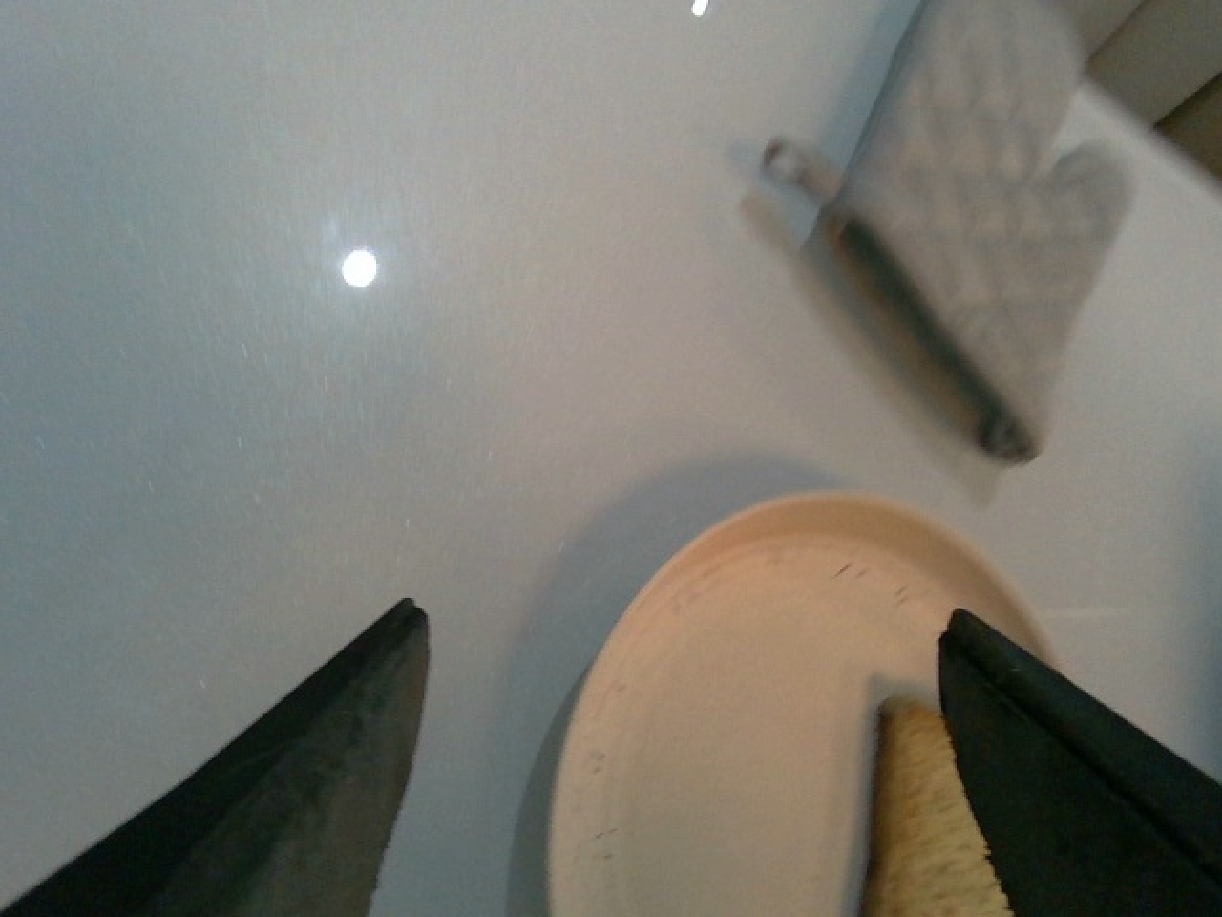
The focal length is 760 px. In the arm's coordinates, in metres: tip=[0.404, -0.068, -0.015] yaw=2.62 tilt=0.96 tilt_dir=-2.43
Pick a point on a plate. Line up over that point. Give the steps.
Plate: pixel (764, 690)
Going straight down, the gripper lands at: (415, 694)
Offset right in the image ~ 0.119 m
Offset up in the image ~ 0.006 m
Image right, in the arm's axes = (cos(yaw), sin(yaw)) = (cos(2.62), sin(2.62)) = (-0.867, 0.498)
Image up, in the arm's axes = (-sin(yaw), cos(yaw)) = (-0.498, -0.867)
Move = offset right * image right + offset up * image up = 0.119 * (-0.867, 0.498) + 0.006 * (-0.498, -0.867) = (-0.106, 0.054) m
New position = tip + move = (0.404, -0.068) + (-0.106, 0.054) = (0.298, -0.014) m
Length of the move = sqrt((-0.106)**2 + 0.054**2) = 0.119 m
Already lined up (within 0.02 m)? 0.119 >= 0.02, so no
